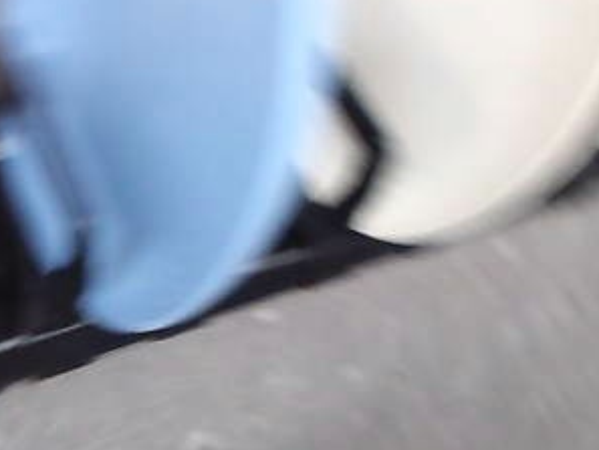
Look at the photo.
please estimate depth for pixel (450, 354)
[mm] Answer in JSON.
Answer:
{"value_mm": 402}
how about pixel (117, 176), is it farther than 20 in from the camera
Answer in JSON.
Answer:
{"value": false}
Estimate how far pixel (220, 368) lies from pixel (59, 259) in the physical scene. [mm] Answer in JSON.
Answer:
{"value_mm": 79}
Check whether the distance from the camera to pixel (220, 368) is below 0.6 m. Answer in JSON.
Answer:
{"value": true}
